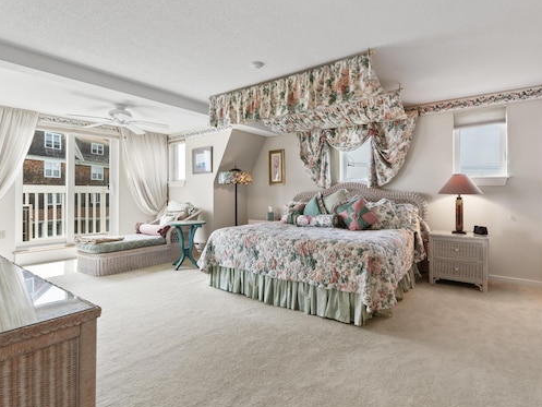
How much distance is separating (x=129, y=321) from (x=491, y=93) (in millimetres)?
4881

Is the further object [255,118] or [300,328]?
[255,118]

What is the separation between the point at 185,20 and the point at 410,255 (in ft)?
10.8

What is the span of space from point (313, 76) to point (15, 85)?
3.59 m

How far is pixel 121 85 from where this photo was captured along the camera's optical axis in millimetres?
3694

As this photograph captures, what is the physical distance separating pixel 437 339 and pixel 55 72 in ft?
13.9

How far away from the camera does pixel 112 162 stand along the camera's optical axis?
20.4 ft

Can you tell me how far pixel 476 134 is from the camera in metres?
4.11

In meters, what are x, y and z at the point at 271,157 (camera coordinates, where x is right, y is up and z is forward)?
(0.00, 0.86, 5.91)

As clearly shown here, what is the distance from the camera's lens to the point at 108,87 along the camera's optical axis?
3.56 m

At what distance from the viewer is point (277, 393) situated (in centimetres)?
185

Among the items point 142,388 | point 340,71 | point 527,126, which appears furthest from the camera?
point 527,126

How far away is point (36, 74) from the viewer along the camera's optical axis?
315 centimetres

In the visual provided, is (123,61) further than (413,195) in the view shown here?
No

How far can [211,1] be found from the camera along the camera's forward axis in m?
2.16

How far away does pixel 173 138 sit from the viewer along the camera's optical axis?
22.3 ft

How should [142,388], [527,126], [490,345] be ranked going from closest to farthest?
[142,388] < [490,345] < [527,126]

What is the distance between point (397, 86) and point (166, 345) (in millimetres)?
3629

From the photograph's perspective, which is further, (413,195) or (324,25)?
(413,195)

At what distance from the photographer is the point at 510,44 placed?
2.68 metres

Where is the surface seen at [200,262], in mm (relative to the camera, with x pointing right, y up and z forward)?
(-863, -717, 3854)

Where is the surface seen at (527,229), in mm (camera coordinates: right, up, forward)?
(3137, -320, 3800)

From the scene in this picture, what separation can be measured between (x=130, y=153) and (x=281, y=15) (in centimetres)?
494
